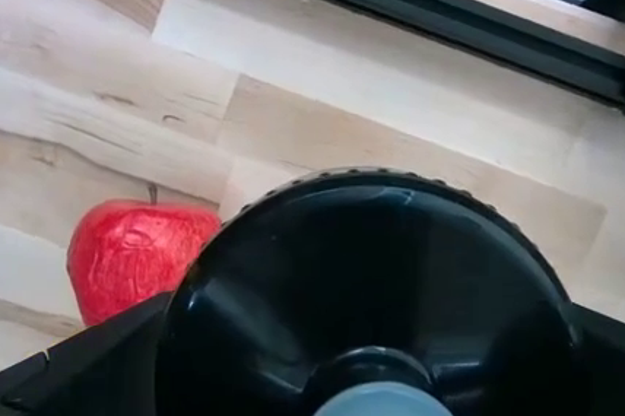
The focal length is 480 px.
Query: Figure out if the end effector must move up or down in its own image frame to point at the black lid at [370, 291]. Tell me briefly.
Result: That's a move up.
